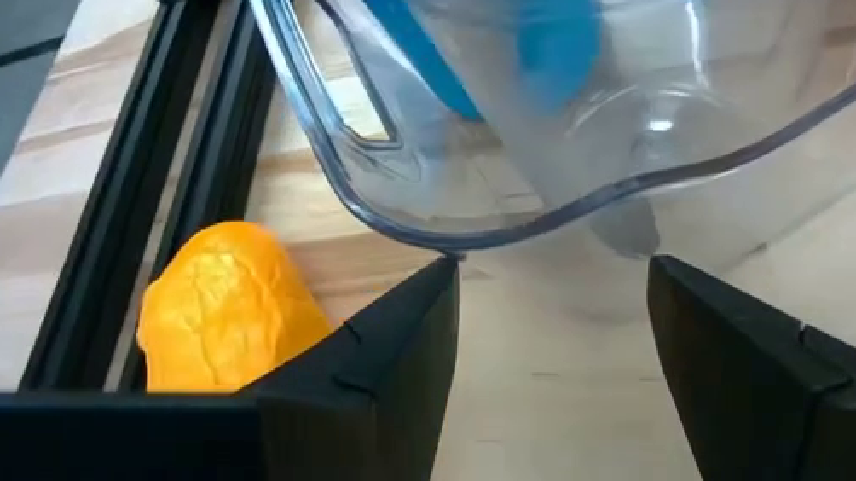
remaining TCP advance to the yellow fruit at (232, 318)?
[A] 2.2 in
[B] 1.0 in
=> A
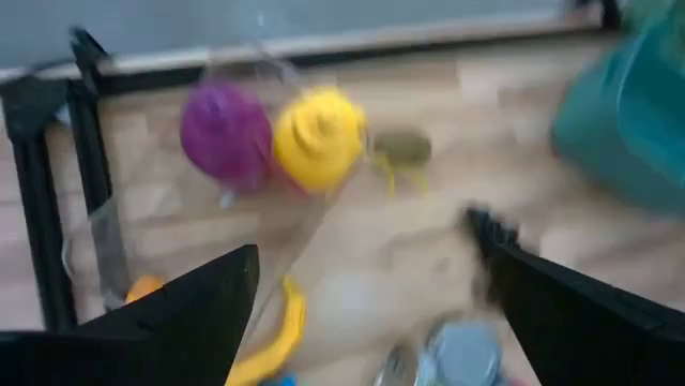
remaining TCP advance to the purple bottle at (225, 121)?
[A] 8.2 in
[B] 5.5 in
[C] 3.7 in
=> B
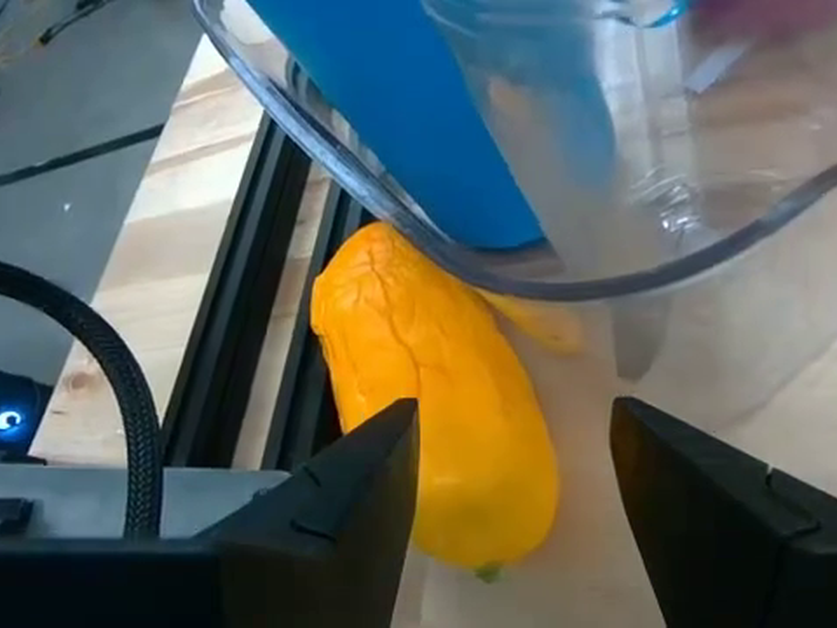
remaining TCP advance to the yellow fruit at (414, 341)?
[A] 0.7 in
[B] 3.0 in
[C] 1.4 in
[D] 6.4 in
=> C
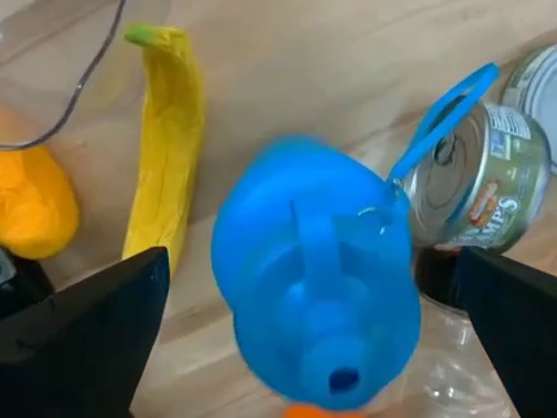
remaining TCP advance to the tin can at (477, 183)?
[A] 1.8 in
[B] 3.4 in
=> B
